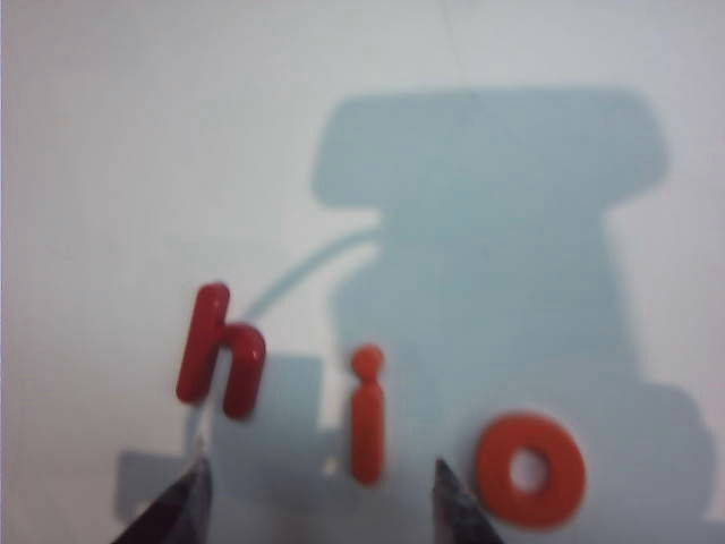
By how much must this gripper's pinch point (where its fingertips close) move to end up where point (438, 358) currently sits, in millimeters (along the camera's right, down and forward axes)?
(26, -15, 32)

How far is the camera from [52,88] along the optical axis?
151 millimetres

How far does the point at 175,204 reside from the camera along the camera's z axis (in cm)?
14.3

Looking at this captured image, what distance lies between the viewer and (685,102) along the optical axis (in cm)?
11.6

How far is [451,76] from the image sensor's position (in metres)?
0.127

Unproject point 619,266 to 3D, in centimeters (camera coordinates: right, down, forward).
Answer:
(5.8, -0.1, 11.9)

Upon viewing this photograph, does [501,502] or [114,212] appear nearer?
[501,502]

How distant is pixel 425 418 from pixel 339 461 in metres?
0.025

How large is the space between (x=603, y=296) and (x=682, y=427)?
0.111ft

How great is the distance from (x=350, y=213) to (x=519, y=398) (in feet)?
0.202

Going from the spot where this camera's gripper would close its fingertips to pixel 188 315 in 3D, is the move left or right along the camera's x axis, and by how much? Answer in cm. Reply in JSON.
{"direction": "left", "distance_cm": 4.1}

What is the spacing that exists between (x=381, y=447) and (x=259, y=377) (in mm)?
36

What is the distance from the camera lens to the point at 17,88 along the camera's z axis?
0.153 m

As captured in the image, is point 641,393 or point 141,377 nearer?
point 641,393

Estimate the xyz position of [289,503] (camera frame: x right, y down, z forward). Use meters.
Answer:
(-0.021, 0.061, 0.136)

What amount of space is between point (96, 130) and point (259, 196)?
0.175 ft

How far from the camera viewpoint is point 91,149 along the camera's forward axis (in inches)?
5.83

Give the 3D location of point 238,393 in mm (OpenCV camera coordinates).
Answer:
(-34, 32, 134)

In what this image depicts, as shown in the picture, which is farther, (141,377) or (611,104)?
(141,377)

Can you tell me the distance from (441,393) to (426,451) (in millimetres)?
15

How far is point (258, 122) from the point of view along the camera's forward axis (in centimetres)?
13.8

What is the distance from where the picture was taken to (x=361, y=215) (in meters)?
0.132

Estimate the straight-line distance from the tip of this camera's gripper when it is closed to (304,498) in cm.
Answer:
4.6

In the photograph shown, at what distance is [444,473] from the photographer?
92mm

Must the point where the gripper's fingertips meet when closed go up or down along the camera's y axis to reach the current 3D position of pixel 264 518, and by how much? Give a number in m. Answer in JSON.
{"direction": "down", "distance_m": 0.029}
